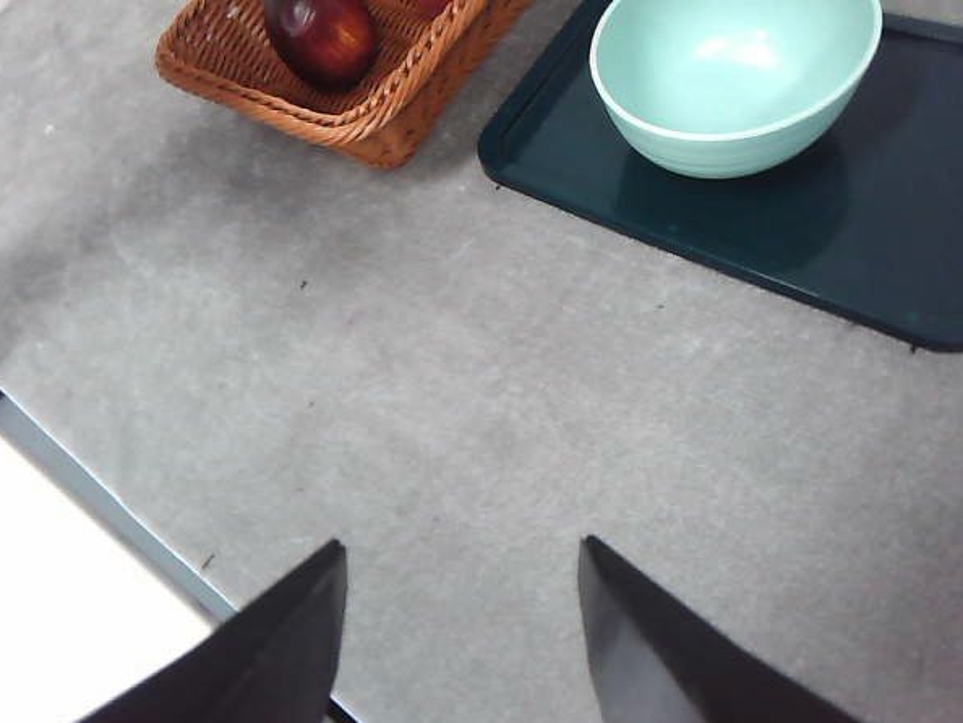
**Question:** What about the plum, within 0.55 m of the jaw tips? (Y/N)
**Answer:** Y

